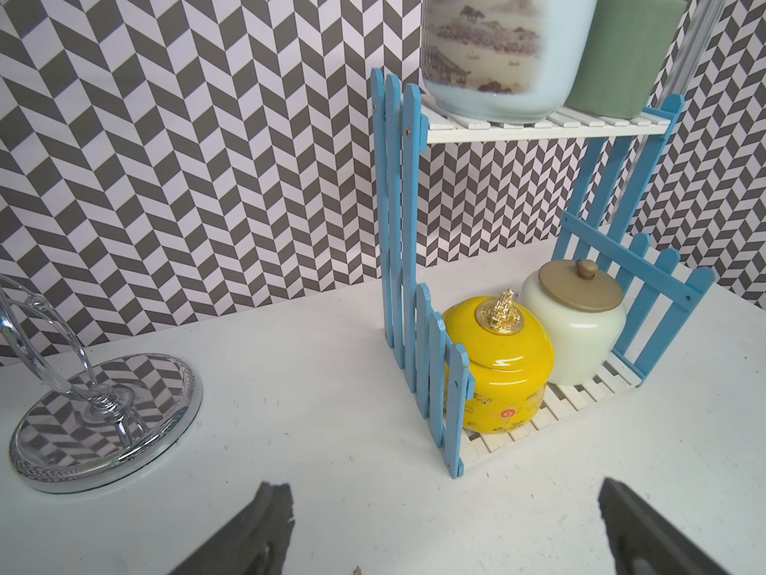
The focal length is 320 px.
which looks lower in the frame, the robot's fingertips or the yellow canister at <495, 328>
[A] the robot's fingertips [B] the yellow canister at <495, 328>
[A]

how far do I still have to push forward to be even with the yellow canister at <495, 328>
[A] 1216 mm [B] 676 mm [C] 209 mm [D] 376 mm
[C]

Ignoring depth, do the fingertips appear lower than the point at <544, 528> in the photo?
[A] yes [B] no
[B]

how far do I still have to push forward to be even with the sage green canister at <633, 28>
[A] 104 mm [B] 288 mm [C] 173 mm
[B]

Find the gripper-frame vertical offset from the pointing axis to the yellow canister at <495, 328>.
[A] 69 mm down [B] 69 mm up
[A]

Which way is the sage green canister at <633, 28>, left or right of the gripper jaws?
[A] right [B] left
[A]

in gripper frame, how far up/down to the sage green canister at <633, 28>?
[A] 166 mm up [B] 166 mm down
[A]

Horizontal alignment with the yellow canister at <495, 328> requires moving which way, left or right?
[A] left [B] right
[B]

